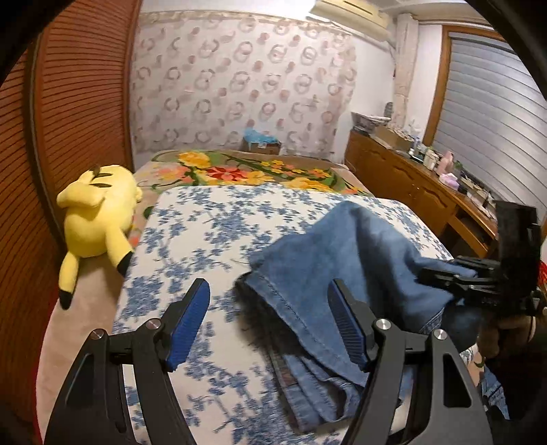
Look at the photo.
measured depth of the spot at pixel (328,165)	1.561 meters
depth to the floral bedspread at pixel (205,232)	0.328 meters
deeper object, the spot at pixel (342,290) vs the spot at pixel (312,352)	The spot at pixel (312,352)
